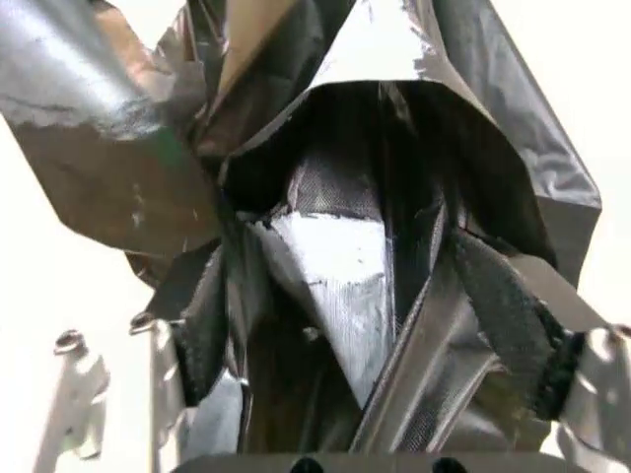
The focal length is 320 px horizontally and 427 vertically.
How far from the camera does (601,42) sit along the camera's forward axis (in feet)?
0.69

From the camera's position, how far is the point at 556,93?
0.22 metres

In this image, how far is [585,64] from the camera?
8.41 inches

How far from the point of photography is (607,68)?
8.29 inches

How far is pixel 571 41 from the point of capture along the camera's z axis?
0.21 m

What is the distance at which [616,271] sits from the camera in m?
0.23

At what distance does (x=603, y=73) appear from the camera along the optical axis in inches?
8.33

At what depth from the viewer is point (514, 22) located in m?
0.23

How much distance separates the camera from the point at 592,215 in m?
0.19
